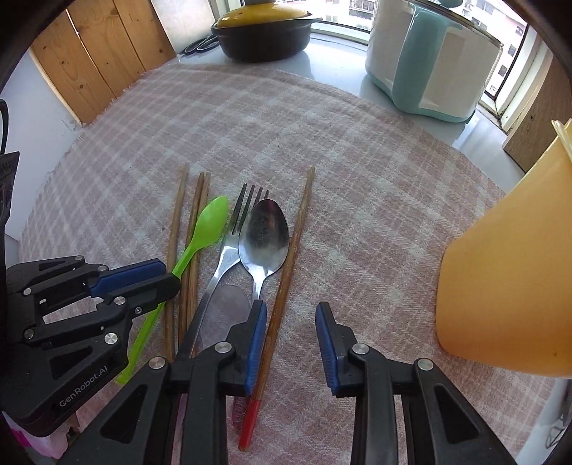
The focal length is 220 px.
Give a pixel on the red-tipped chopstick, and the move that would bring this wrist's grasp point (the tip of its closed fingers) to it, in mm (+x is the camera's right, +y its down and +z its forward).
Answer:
(286, 282), offset (-2, -15, 12)

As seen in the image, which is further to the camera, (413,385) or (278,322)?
(278,322)

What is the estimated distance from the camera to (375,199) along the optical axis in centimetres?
16.0

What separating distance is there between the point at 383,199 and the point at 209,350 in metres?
0.16

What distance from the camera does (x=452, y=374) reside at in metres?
0.11

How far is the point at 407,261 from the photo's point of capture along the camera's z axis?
14.3 centimetres

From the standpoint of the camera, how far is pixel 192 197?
0.17m

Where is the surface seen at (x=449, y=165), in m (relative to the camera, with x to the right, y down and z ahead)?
(0.167, -0.086, 0.169)

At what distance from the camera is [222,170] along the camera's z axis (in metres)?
0.18

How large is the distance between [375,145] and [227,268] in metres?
0.17

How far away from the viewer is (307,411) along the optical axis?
116mm

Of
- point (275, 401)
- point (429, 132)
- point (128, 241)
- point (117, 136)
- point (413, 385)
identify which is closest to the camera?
point (413, 385)

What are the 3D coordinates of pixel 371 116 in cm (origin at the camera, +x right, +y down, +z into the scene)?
(8.9, -14.2, 19.2)

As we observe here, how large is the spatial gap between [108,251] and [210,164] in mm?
132

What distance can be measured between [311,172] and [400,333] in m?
0.14

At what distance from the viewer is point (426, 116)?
7.66 inches

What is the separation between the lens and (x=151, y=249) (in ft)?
0.52

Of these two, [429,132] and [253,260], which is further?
[429,132]
